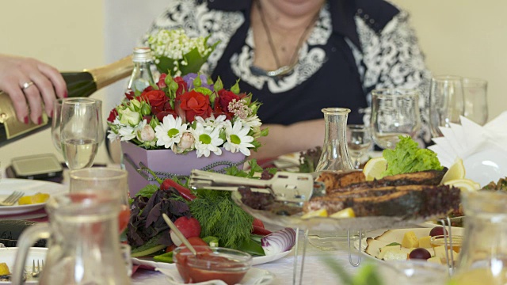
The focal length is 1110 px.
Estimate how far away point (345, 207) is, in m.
1.454
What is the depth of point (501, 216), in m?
1.252
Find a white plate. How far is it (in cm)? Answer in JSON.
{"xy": [172, 265], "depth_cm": 164.6}
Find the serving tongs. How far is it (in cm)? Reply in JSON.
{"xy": [272, 185], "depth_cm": 151.3}
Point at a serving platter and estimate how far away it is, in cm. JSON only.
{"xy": [326, 220], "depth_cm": 142.5}
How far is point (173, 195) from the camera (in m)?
1.762
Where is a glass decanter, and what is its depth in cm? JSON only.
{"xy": [333, 163], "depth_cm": 184.0}
